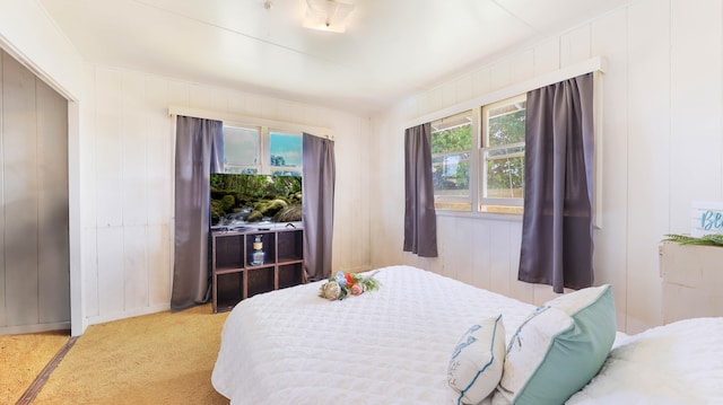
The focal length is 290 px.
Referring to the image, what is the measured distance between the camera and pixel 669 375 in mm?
685

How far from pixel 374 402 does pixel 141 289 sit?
312 cm

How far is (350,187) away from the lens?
4.30m

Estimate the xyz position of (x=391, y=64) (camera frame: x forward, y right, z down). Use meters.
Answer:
(2.76, 0.29, -1.31)

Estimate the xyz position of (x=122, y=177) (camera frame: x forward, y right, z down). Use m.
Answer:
(2.90, -2.40, -0.25)

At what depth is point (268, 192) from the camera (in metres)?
3.46

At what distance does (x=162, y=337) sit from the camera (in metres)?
2.49

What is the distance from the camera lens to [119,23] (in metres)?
2.11

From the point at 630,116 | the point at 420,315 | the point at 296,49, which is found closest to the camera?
the point at 420,315

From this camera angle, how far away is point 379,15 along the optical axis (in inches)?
78.6

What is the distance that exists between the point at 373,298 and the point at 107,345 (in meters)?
2.28

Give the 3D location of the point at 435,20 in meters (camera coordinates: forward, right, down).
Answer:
(2.06, 0.53, -1.30)

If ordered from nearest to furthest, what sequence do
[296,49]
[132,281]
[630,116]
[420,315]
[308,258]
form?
1. [420,315]
2. [630,116]
3. [296,49]
4. [132,281]
5. [308,258]

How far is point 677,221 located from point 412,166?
2248 millimetres

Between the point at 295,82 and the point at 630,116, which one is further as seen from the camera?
the point at 295,82

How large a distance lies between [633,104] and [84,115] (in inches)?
175

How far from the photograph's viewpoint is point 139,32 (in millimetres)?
2223

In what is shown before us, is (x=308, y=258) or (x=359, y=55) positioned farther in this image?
(x=308, y=258)

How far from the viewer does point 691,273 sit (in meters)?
1.42

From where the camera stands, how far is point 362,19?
6.73ft

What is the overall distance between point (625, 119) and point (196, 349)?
3564 mm

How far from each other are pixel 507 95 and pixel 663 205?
1.34 metres

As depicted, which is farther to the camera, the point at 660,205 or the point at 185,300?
the point at 185,300
